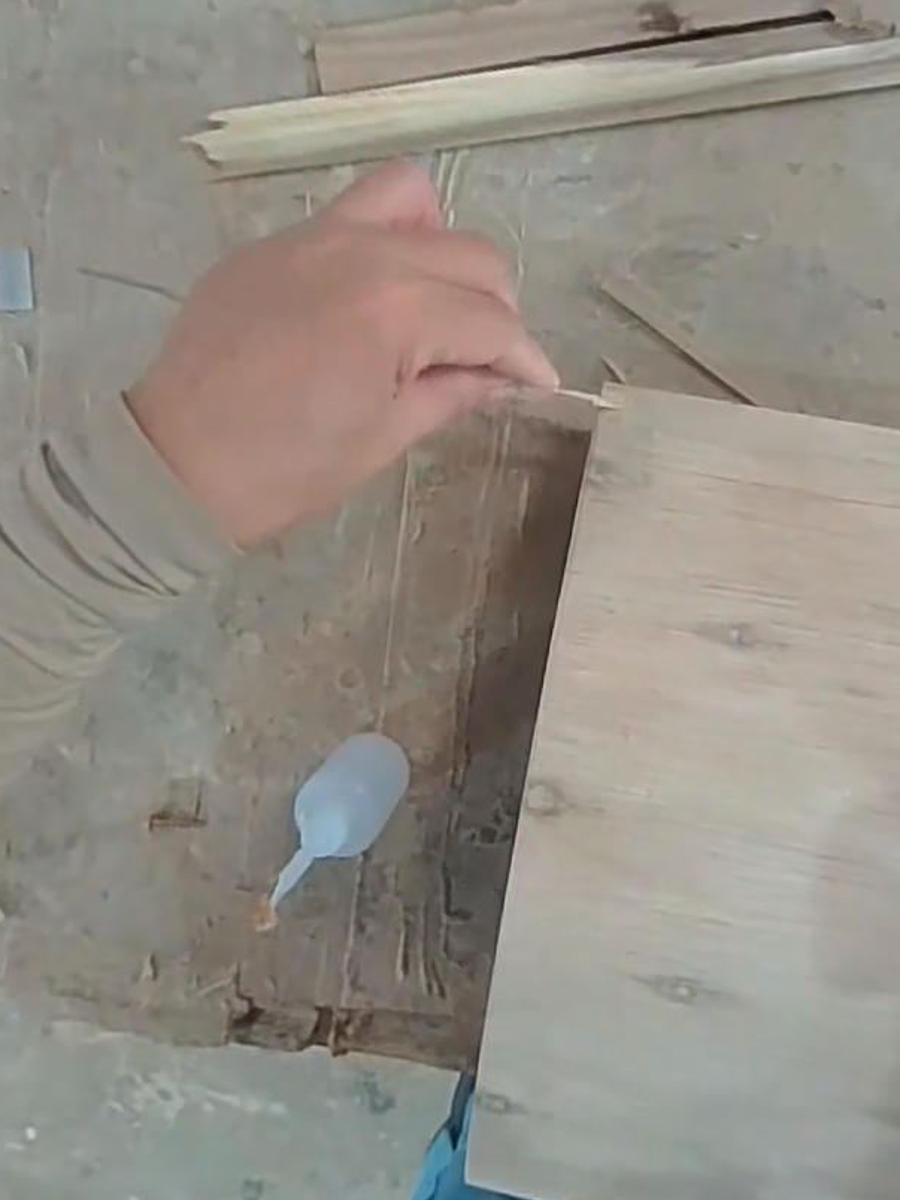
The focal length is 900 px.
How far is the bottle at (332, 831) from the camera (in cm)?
32.6
